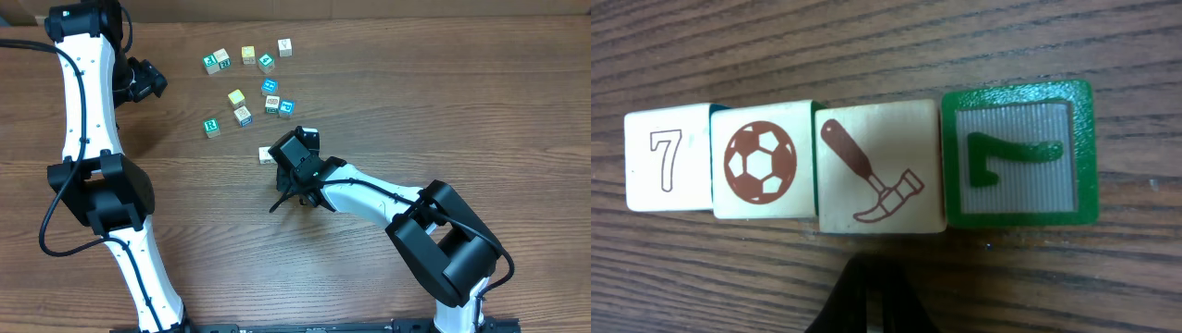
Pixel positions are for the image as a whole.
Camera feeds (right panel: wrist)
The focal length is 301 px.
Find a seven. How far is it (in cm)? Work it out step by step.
Position in the image: (668, 158)
Endpoints: (665, 131), (665, 190)
Size in pixels = 190 - 131 = 59 px
Physical size ≈ 1.7 cm
Distance = focal length · physical size / size in pixels = 301 · 1.7 / 59 = 8.7 cm
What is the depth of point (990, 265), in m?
0.091
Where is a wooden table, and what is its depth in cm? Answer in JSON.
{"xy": [869, 42], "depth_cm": 10.1}
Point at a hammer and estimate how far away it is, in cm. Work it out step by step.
Position in the image: (879, 166)
Endpoints: (874, 104), (883, 234)
Size in pixels = √((883 - 874)² + (234 - 104)²) = 130 px
Physical size ≈ 3.0 cm
Distance = focal length · physical size / size in pixels = 301 · 3.0 / 130 = 6.9 cm
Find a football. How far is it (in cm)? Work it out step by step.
Position in the image: (761, 160)
Endpoints: (761, 106), (764, 217)
Size in pixels = √((764 - 761)² + (217 - 106)²) = 111 px
Physical size ≈ 2.9 cm
Distance = focal length · physical size / size in pixels = 301 · 2.9 / 111 = 7.9 cm
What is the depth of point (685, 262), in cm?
11.8
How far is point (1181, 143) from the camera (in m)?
0.080
